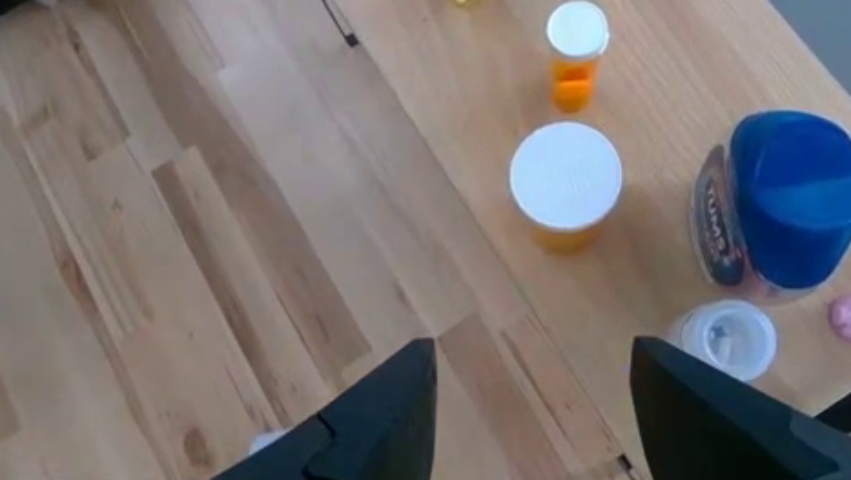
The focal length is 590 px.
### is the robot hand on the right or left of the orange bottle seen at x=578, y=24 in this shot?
Left.

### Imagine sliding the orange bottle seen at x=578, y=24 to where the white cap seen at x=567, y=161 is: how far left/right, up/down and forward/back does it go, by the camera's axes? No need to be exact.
Left 1 centimetre; down 6 centimetres; back 1 centimetre.

